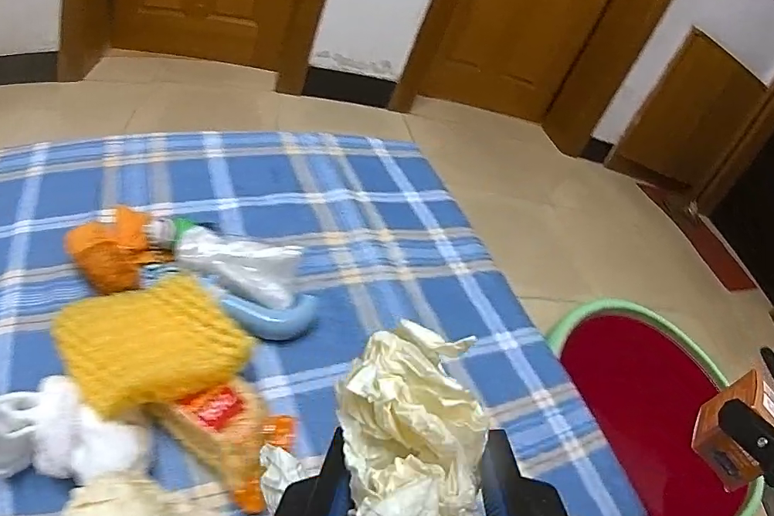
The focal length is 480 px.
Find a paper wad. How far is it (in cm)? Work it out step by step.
Position in the image: (413, 428)
Opposite edges: (346, 461), (480, 457)
Size in pixels = sqrt((480 - 346)^2 + (461 - 457)^2) = 134 px
Physical size: about 3.0 cm
Distance from the camera = focal length * physical size / size in pixels = 480 * 3.0 / 134 = 10.7 cm
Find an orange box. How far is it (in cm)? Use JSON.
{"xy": [713, 445], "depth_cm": 22.7}
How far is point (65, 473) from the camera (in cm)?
14.1
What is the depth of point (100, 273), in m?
0.21
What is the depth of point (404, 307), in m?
0.30
